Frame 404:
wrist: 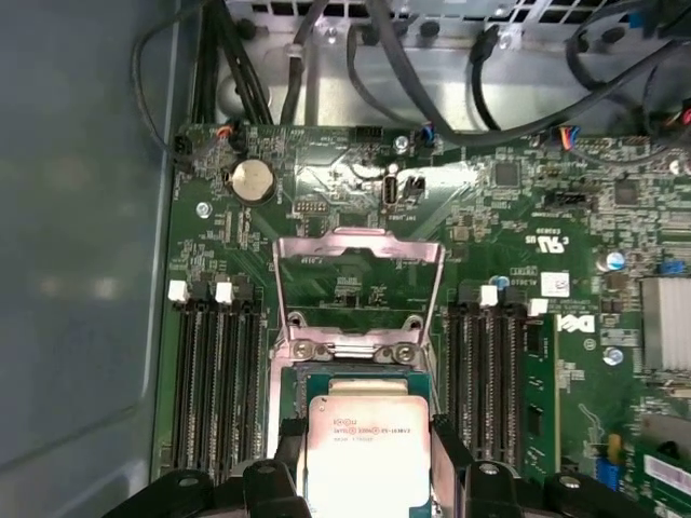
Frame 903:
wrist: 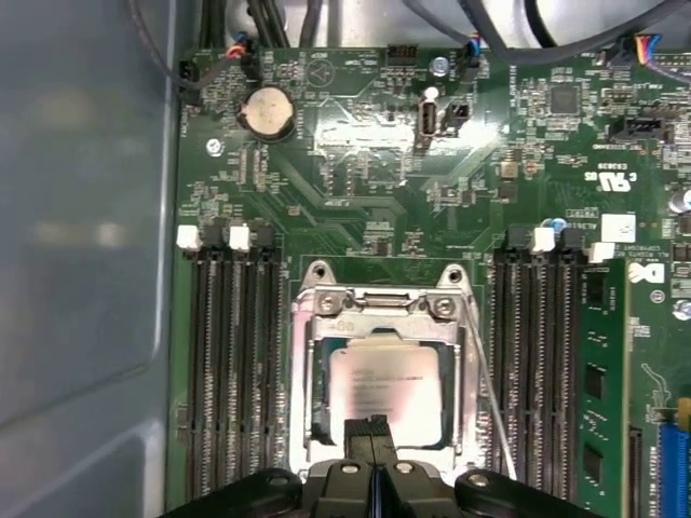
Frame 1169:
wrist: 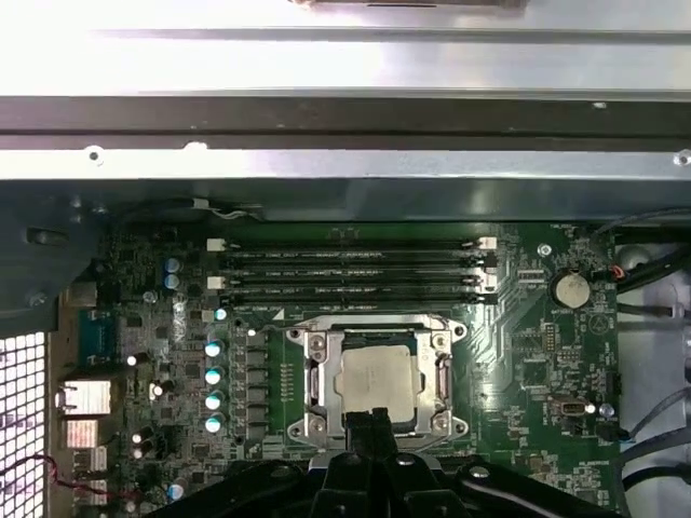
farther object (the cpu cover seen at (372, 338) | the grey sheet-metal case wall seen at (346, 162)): The cpu cover
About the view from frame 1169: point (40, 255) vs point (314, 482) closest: Point (314, 482)
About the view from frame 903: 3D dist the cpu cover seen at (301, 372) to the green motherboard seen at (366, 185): 82mm
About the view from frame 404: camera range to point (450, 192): 207mm
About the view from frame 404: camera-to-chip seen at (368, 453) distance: 149mm
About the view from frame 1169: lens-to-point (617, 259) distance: 268mm
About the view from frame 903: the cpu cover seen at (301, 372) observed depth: 175mm
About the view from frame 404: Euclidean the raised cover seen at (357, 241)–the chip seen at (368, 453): 74mm
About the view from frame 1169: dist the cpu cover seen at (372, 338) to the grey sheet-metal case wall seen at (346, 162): 158mm
